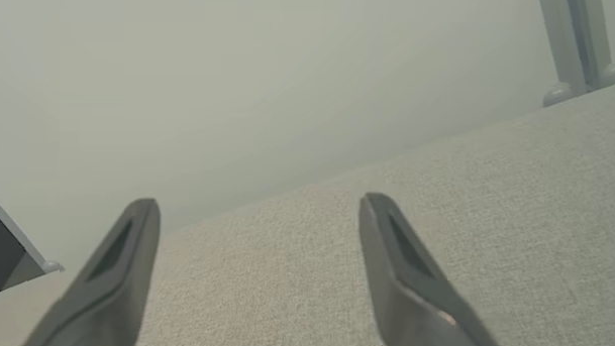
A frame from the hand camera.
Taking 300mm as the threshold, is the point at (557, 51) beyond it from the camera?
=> Yep.
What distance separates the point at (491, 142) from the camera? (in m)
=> 0.415m from the camera.
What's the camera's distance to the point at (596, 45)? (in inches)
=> Approximately 26.6in.
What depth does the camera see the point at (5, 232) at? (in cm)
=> Roughly 169.9cm from the viewpoint.
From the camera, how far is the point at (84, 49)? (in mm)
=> Close to 714mm.
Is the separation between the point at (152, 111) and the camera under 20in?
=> Nope.
